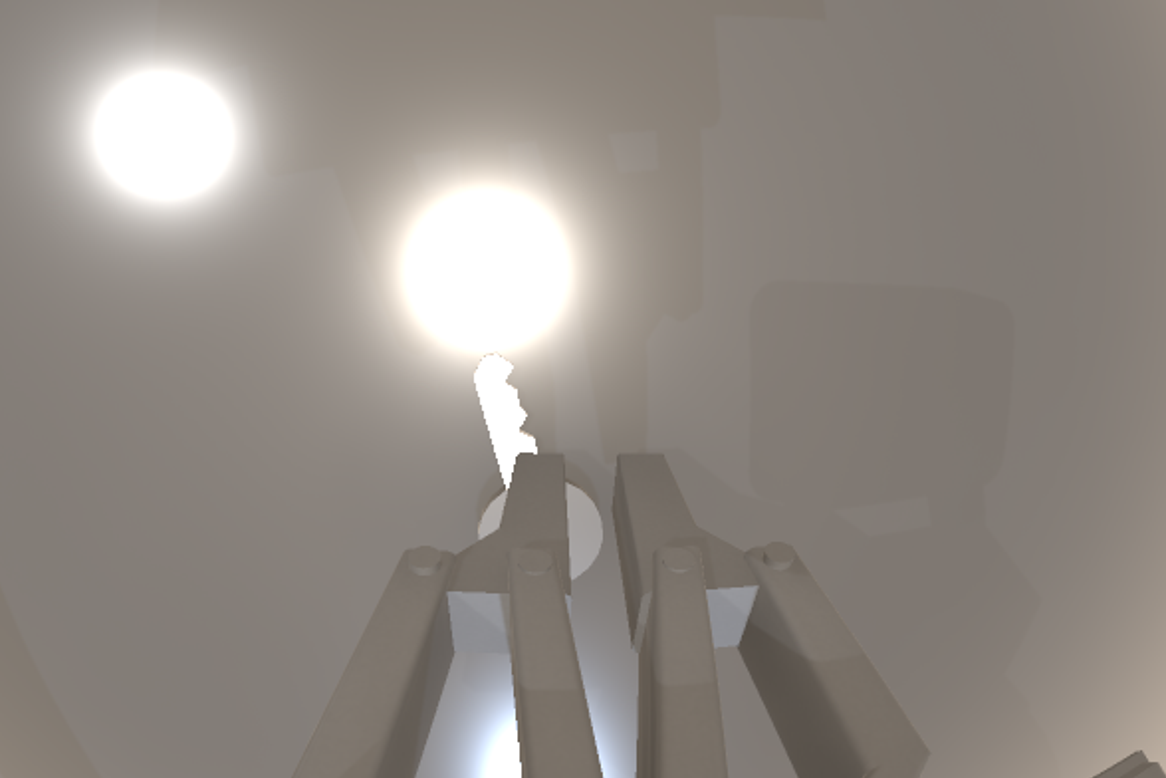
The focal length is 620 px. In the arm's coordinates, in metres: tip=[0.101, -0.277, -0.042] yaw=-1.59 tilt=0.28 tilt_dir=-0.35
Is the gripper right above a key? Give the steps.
Key: pixel (512, 441)
Spot straight below the gripper: (582, 470)
Error right in the picture ≈ -0.013 m
Error up in the picture ≈ 0.007 m
Picture right, in the arm's axes = (cos(yaw), sin(yaw)) = (cos(-1.59), sin(-1.59)) = (-0.019, -1.000)
Picture up, in the arm's axes = (-sin(yaw), cos(yaw)) = (1.000, -0.019)
Move = error right · picture right + error up · picture up = -0.013 · (-0.019, -1.000) + 0.007 · (1.000, -0.019) = (0.007, 0.013) m
Target = tip + move = (0.101, -0.277) + (0.007, 0.013) = (0.108, -0.264) m
Length of the move = √(0.007² + 0.013²) = 0.015 m
Lined up (within 0.02 m)? 0.015 < 0.02, so yes
